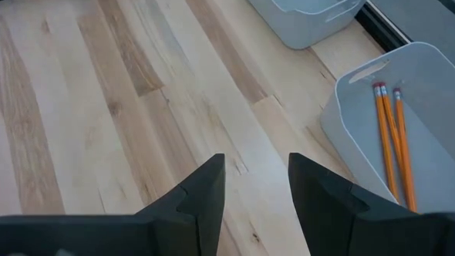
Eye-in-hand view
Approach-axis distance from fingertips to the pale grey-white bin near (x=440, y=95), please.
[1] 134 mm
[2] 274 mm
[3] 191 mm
3
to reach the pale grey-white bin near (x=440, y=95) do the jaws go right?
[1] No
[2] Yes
2
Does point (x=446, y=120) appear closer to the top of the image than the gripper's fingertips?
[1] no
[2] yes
2
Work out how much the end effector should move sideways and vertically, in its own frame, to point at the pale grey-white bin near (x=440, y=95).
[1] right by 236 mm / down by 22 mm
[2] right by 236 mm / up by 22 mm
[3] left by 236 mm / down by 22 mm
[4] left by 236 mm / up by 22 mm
1
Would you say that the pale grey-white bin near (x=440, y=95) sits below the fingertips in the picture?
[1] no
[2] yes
1
